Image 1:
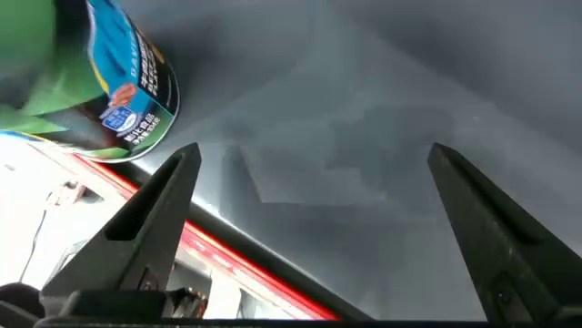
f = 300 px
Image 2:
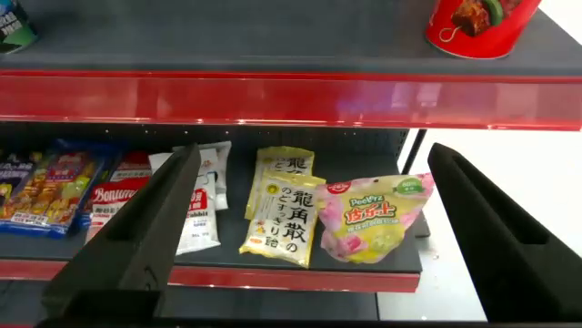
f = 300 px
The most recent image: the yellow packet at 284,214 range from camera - 59.5 centimeters
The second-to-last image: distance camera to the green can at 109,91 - 11.2 centimeters
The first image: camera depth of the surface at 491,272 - 8.5 centimeters
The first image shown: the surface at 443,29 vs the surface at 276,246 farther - the surface at 443,29
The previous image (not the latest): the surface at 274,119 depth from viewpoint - 16.7 centimeters
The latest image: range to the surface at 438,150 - 12.1 centimeters
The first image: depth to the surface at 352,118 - 16.9 centimeters
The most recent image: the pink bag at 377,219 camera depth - 48.6 centimeters
